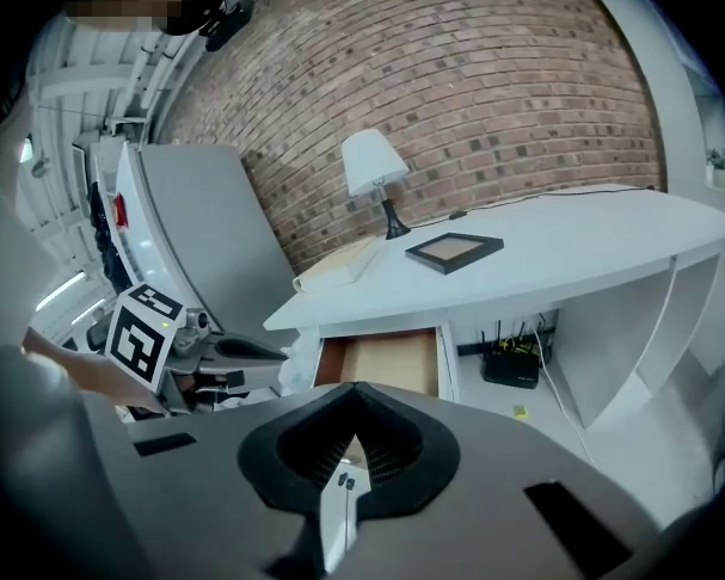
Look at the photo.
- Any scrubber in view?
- no
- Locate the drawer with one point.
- [383, 359]
